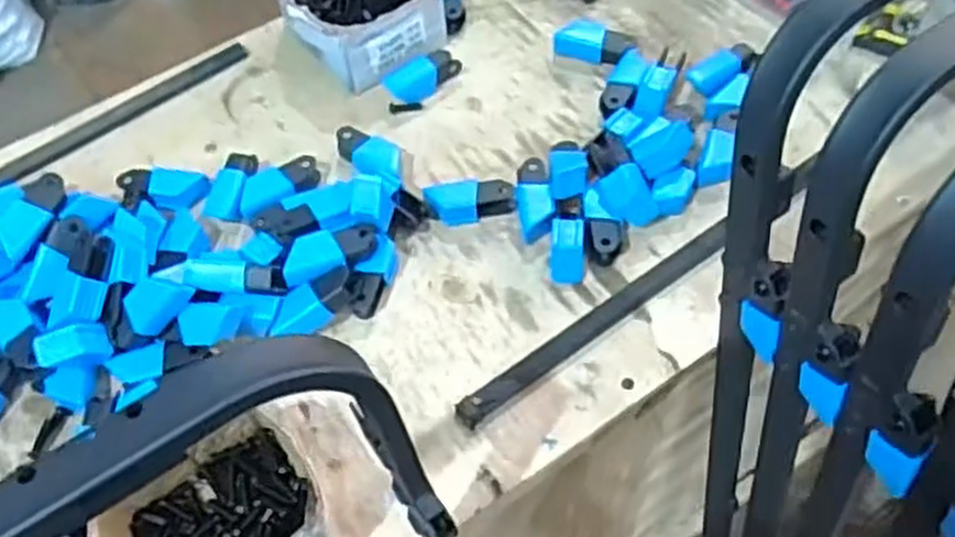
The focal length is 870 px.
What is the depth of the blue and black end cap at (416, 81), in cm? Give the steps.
Edges: (393, 102), (459, 60)
True size ≈ 8.3 cm
Size in pixels = √((459 − 393)² + (102 − 60)²) = 78 px
Distance from the camera = focal length × true size / size in pixels = 870 × 8.3 / 78 = 92.6 cm
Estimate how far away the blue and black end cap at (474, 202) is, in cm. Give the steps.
Edges: (424, 202), (514, 189)
True size ≈ 8.6 cm
Size in pixels = √((514 − 424)² + (202 − 189)²) = 91 px
Distance from the camera = focal length × true size / size in pixels = 870 × 8.6 / 91 = 82.2 cm
